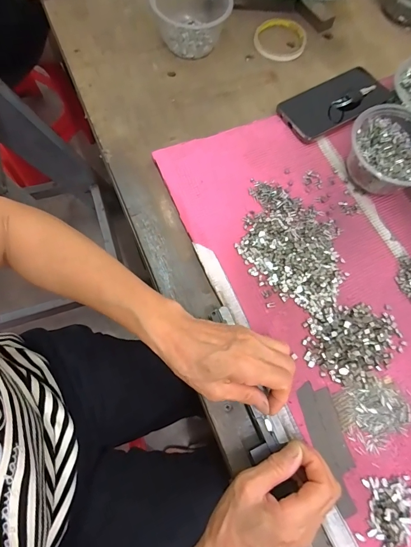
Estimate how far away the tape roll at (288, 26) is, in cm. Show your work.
Edge pixels: (253, 40), (306, 40)
True span across the line of sight ≈ 8.6 cm
Span in pixels = 306 − 253 = 53 px
Focal length ≈ 320 px
Distance = focal length × true span / span in pixels = 320 × 8.6 / 53 = 51.9 cm
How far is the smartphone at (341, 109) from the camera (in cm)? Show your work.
Edge pixels: (288, 126), (376, 80)
True span across the line of sight ≈ 14.3 cm
Span in pixels = √((376 − 288)² + (126 − 80)²) = 99 px
Distance = focal length × true span / span in pixels = 320 × 14.3 / 99 = 46.2 cm
